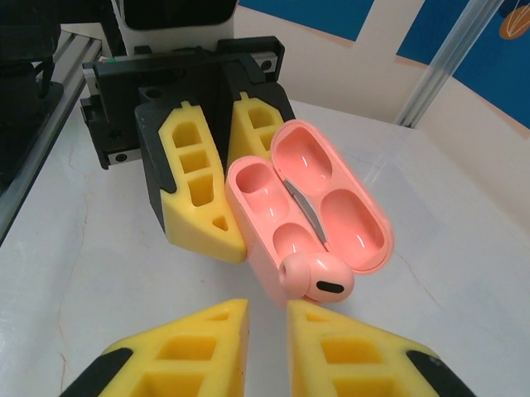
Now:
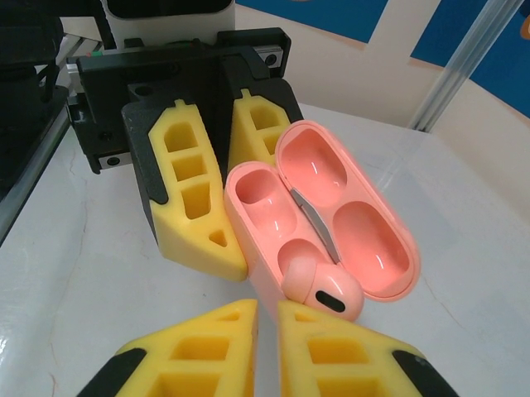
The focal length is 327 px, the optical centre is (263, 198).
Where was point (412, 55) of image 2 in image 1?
[398, 53]
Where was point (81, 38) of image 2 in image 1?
[73, 34]
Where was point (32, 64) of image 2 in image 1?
[30, 60]
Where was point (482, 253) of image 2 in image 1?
[463, 242]
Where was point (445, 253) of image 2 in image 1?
[429, 242]
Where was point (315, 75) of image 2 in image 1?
[304, 72]
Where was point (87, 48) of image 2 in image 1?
[79, 44]
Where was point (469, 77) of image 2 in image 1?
[452, 75]
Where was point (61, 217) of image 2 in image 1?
[62, 210]
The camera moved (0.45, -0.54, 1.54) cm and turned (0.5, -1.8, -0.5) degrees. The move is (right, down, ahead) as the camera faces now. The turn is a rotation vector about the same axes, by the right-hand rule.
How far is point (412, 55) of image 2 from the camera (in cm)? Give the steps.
Match in image 1: (398, 53)
Lens distortion: small
Corrected for the turn = (398, 53) rotated by (-0.5, 1.8, 0.5) degrees = (411, 56)
Disparity in x = 411 - 412 = -1 px, too small to triangulate
Depth by eye ≈ 69.9 cm
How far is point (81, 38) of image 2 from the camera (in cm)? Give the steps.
Match in image 1: (73, 34)
Lens distortion: small
Corrected for the turn = (73, 34) rotated by (-0.5, 1.8, 0.5) degrees = (89, 39)
Disparity in x = 89 - 81 = 8 px, too small to triangulate
Depth by eye ≈ 57.4 cm
